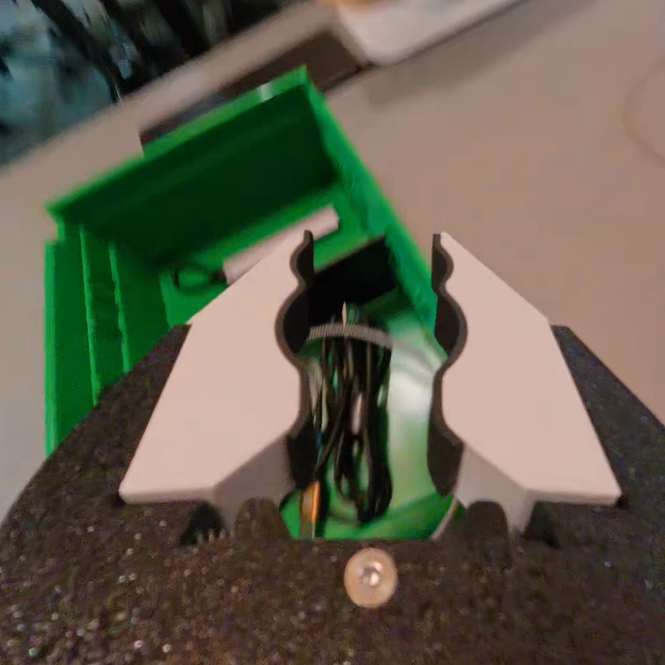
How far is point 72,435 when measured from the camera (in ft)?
0.26

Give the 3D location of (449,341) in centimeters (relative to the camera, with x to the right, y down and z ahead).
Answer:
(3.0, 0.1, 10.4)

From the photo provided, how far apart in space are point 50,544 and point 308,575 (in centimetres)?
3.5

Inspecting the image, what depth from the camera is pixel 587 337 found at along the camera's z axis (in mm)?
264

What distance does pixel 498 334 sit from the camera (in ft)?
0.29

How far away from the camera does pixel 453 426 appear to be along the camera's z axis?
73 millimetres

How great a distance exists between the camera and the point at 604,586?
0.05m

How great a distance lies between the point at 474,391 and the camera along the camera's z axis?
0.08 metres

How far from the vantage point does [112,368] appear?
29.9 centimetres

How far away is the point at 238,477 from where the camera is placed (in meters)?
0.07

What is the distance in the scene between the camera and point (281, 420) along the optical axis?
0.251ft

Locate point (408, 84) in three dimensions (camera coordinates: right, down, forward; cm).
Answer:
(7.7, -24.5, 39.1)

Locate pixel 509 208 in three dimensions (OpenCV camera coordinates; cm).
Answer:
(13.9, -9.8, 31.2)
